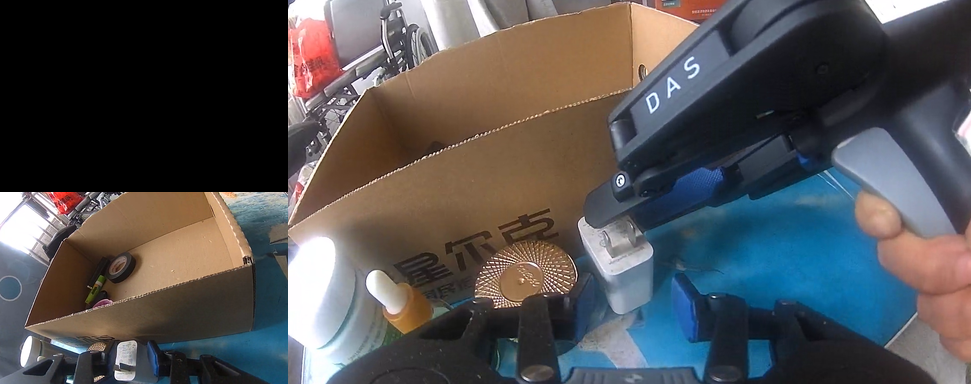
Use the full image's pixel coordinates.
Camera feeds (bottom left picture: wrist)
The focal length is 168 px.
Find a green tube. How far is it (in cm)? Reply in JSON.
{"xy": [95, 288], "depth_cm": 34.4}
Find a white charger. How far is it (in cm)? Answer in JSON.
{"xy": [129, 361], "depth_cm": 13.6}
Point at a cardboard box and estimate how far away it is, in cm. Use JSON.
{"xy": [173, 325], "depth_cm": 14.3}
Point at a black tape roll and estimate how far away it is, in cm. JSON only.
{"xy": [121, 267], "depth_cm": 32.8}
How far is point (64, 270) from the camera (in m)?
0.333
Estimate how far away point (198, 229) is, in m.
0.255
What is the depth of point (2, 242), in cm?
106.1
